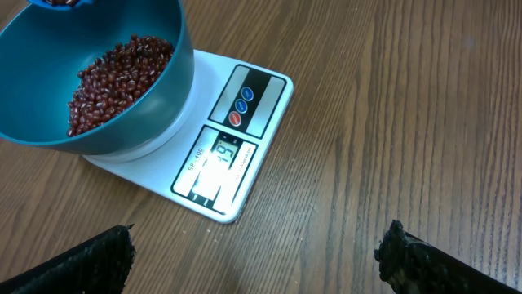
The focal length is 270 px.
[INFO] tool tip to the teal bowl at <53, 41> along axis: 19.5 cm
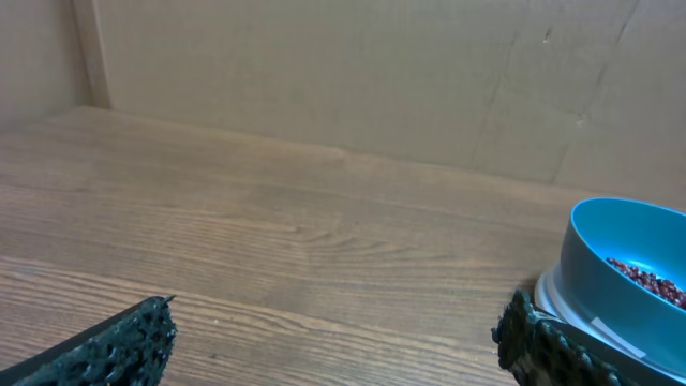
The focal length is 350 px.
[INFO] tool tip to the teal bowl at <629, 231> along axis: 22.0 cm
